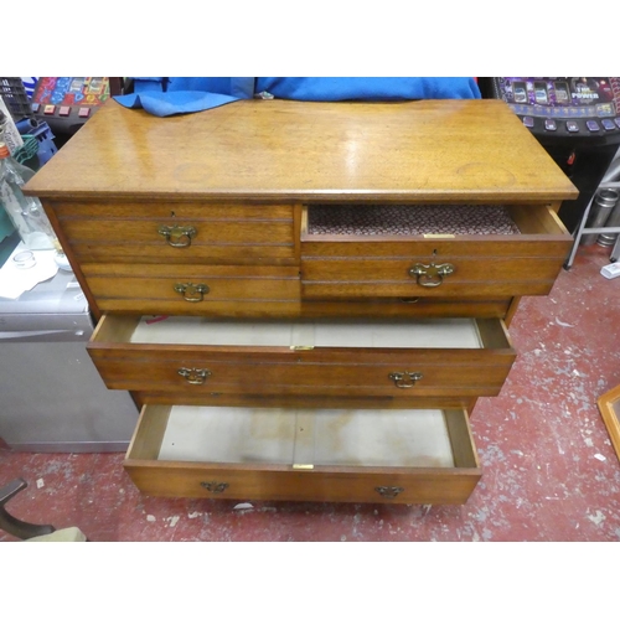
Length of the open drawer seen at x=304, y=356? (in m) Digits only. 0.99
What's the camera depth reading for the blue fabric sheet? (in m) Digits only. 1.36
Estimate, in the real 3D scene, the distance from the blue fabric sheet seen at x=285, y=89 to the open drawer seen at x=304, y=356. (in m) Digits only. 0.64
